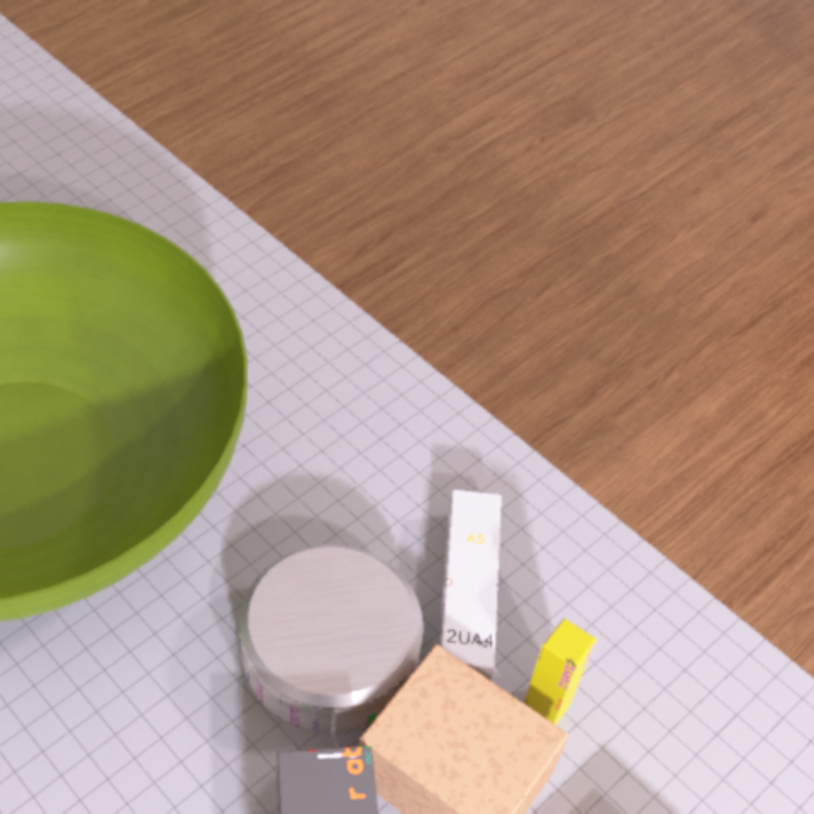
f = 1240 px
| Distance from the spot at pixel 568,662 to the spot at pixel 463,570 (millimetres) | 90 |
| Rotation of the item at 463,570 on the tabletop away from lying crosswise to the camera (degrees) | 85 |
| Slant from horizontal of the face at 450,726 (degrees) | 0 |
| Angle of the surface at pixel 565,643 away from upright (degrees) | 90 |
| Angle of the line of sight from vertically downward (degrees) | 39 |
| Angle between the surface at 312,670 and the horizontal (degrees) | 0 |
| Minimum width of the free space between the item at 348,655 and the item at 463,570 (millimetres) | 9 |
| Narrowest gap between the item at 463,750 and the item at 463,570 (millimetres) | 3 |
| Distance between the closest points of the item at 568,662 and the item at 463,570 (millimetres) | 18 |
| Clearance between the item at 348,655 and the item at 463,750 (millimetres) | 5 |
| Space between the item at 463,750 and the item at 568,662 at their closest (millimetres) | 15 |
